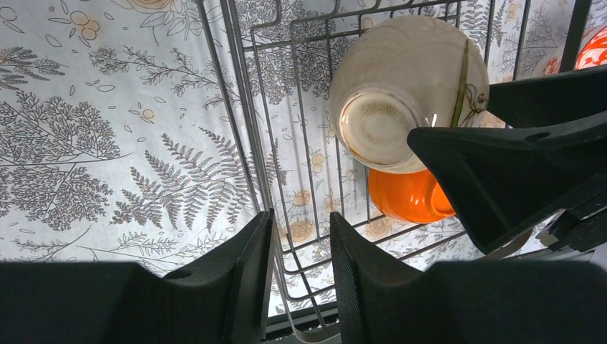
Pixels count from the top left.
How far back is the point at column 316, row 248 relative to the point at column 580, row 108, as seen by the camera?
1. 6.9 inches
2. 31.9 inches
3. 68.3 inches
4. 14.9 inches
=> 1.
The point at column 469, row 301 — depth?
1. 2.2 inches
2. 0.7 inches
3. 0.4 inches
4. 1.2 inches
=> 4.
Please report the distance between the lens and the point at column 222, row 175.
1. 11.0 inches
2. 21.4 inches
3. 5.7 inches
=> 1.
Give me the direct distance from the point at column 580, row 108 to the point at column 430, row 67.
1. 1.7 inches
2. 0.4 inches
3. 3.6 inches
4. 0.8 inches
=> 3.
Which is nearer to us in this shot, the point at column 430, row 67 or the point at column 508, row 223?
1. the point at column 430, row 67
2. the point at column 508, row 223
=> 2.
